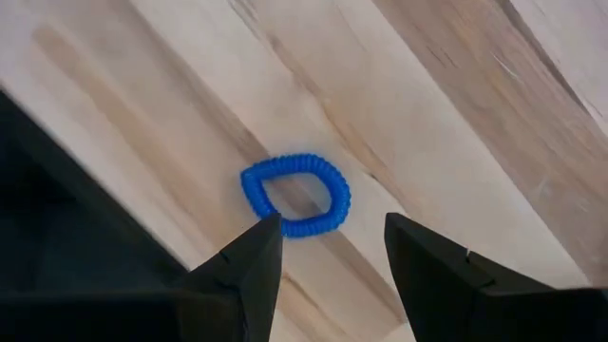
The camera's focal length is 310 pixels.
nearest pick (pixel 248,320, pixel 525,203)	pixel 248,320
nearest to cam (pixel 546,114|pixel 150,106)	pixel 546,114
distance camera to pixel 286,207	18.0 cm
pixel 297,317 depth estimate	20.2 cm
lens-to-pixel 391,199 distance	16.9 cm
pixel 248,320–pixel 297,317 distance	15.2 cm
